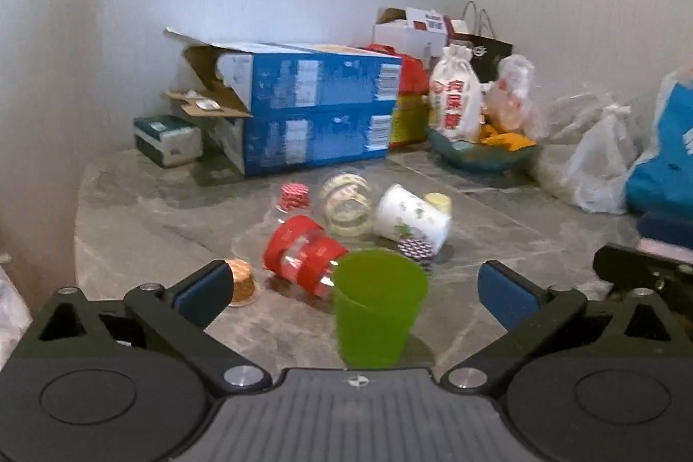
I'm curious how wide the white paper cup at (401, 216) is. (in centimeters)
Approx. 5.5 cm
Give the 3D distance separating the white paper cup at (401, 216) and the green cup at (381, 287). (in centimeters)
Approx. 15.2 cm
how long the white paper cup at (401, 216) is? (in centimeters)
Approx. 9.2 cm
